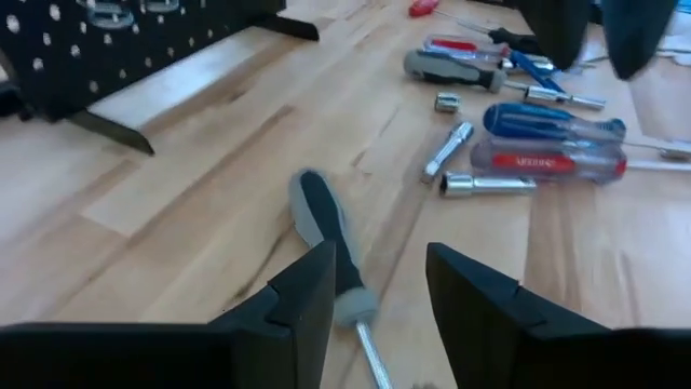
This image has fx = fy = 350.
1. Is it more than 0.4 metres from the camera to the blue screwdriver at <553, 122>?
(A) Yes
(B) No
(B)
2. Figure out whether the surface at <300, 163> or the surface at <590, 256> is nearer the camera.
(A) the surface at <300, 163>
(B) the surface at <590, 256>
(B)
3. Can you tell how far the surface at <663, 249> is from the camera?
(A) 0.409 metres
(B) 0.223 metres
(B)
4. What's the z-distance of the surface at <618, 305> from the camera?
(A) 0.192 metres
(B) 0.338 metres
(A)
